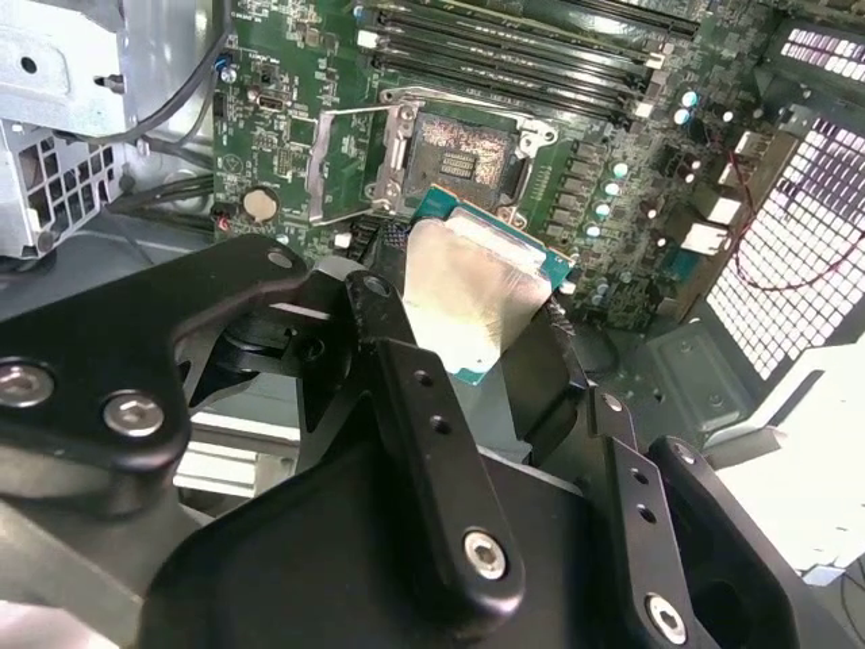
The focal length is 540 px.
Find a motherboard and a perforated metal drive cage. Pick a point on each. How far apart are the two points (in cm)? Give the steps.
Motherboard: pixel (577, 118), depth ~ 30.0 cm
Perforated metal drive cage: pixel (806, 229), depth ~ 25.5 cm
Offset in the image plane ~ 12.0 cm
Depth offset = 30.0 - 25.5 = 4.5 cm
Straight-line distance = sqrt(offset in the image plane**2 + depth offset**2) = sqrt(12.0**2 + 4.5**2) = 12.8 cm
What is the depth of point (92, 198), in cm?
31.2
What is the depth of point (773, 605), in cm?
8.2
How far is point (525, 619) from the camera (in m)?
0.064
